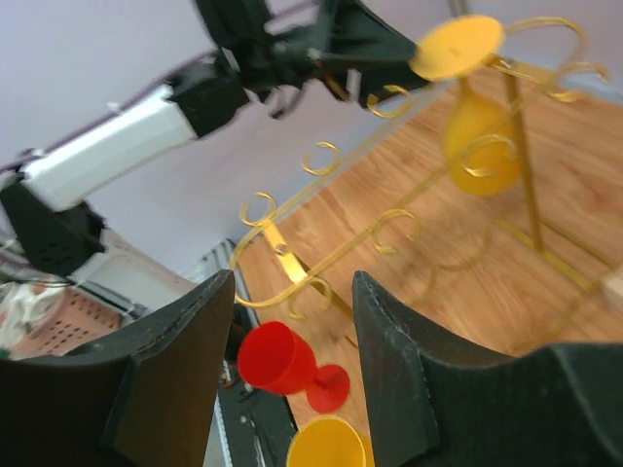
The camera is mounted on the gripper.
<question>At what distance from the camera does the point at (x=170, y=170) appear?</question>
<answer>About 78.9 cm</answer>
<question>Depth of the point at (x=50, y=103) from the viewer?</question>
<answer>About 64.3 cm</answer>
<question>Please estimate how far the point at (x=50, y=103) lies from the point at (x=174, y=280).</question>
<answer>About 39.1 cm</answer>
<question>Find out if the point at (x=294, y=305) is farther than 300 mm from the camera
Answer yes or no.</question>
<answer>Yes</answer>
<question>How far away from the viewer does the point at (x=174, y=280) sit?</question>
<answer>About 56.0 cm</answer>
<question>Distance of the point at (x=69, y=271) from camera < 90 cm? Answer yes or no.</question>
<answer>Yes</answer>
